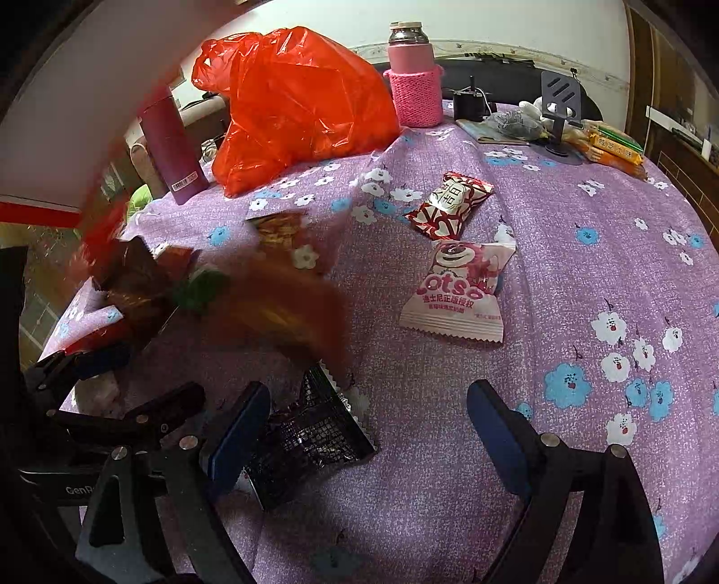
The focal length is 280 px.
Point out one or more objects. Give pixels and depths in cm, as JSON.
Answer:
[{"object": "red-and-white candy packet", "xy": [449, 205], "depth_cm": 17.9}, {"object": "black foil packet", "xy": [310, 431], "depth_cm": 11.4}, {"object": "orange plastic bag", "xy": [301, 103], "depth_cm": 25.9}, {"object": "purple floral tablecloth", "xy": [584, 279], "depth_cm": 13.8}]

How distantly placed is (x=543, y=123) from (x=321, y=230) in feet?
1.153

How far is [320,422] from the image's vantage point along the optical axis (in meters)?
0.116

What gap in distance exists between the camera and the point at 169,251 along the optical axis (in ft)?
0.725

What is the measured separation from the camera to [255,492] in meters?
0.099

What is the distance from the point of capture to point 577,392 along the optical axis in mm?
98

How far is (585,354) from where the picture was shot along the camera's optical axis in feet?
0.356

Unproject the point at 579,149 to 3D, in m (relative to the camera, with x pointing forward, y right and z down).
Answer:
(0.267, 0.315, -0.237)

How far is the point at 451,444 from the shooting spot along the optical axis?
0.103 m

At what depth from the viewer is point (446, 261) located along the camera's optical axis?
14.0cm

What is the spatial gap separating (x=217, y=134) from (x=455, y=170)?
1.547 meters

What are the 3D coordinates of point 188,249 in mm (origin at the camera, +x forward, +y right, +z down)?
(226, -174, -59)

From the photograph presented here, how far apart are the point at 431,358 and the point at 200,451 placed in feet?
0.353

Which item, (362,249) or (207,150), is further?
(207,150)

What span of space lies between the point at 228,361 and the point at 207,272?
0.073 metres

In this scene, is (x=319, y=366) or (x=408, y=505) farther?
(x=319, y=366)

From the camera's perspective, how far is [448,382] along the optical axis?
0.122m

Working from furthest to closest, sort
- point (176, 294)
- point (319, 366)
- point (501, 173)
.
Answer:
point (501, 173) > point (176, 294) > point (319, 366)
